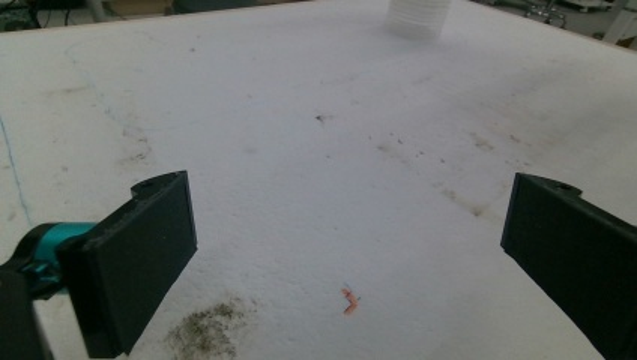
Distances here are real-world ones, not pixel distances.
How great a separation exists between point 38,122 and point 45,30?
0.535ft

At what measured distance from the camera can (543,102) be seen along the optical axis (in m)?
0.296

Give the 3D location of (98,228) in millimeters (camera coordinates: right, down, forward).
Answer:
(-42, 9, 62)

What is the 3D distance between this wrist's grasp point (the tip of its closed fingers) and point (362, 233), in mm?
50

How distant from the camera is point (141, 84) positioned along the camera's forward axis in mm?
243

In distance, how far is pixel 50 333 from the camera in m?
0.095

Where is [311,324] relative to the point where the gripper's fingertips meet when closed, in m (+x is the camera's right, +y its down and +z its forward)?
(-0.012, 0.047, 0.009)

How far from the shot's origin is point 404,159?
20.7 centimetres

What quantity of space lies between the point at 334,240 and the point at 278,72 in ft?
0.601

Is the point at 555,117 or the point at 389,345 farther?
the point at 555,117

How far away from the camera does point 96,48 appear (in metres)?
0.281

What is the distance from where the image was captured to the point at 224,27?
35.4 cm

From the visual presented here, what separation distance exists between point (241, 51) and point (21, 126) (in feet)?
0.588

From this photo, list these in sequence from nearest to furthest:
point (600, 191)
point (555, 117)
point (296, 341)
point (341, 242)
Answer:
point (296, 341) → point (341, 242) → point (600, 191) → point (555, 117)

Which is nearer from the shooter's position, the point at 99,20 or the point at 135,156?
the point at 135,156

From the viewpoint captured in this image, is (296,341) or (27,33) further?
(27,33)

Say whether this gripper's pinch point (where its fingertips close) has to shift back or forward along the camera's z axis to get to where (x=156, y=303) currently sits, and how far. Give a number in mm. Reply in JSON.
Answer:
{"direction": "back", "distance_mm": 40}

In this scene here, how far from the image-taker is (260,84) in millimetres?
262

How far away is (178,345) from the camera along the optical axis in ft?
0.366

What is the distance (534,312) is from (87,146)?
0.239m

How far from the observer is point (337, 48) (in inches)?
13.44

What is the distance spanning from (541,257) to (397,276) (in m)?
0.067

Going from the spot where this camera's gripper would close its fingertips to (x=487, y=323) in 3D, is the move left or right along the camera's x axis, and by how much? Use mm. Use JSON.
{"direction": "right", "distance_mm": 58}

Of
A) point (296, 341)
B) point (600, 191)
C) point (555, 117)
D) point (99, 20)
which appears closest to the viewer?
point (296, 341)

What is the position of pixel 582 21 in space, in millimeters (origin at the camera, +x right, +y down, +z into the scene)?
(2692, -1622, 3310)

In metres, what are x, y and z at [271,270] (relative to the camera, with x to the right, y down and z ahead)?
(-0.020, 0.038, 0.138)

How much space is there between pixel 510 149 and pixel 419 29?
215 mm
